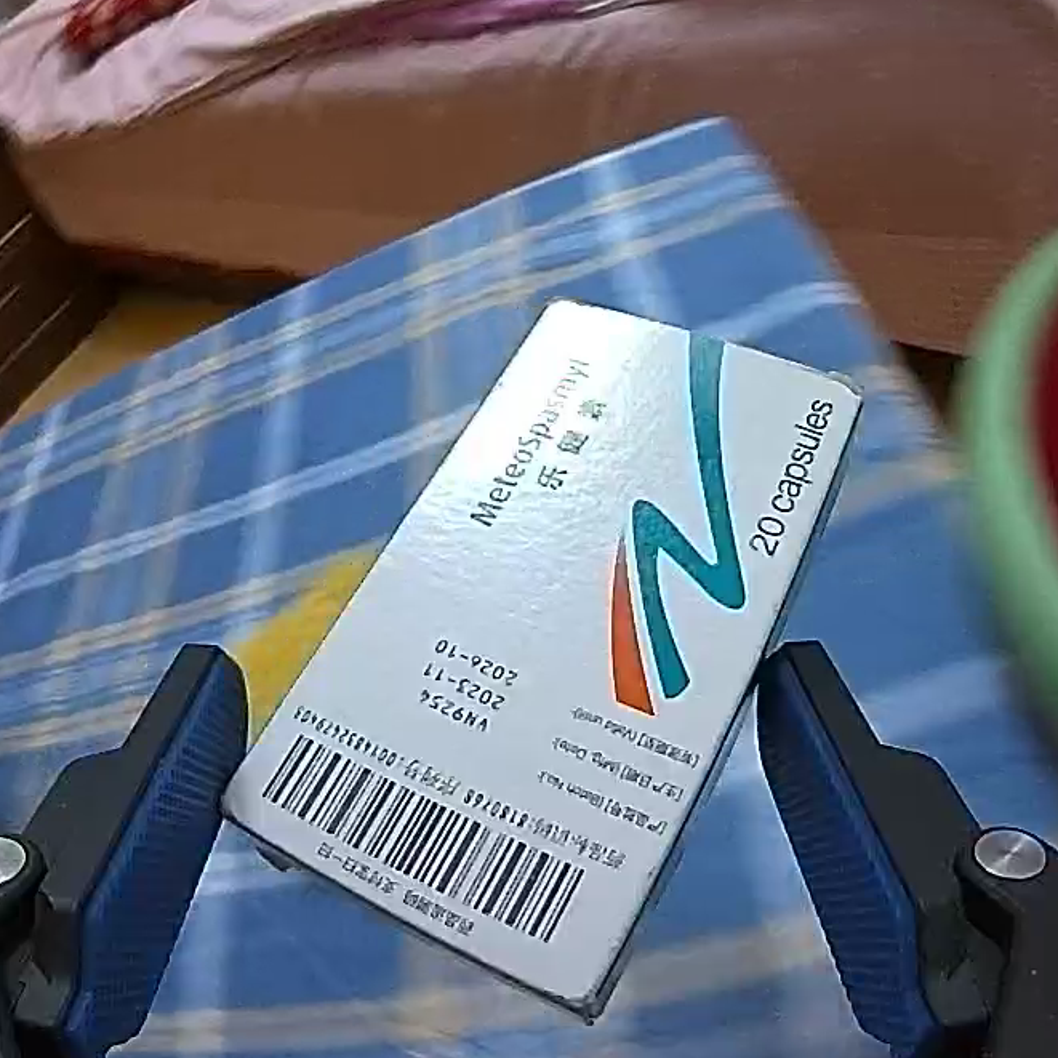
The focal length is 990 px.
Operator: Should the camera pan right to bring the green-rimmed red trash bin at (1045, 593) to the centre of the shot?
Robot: Yes.
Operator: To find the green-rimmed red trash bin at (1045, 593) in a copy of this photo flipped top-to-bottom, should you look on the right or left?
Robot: Right.
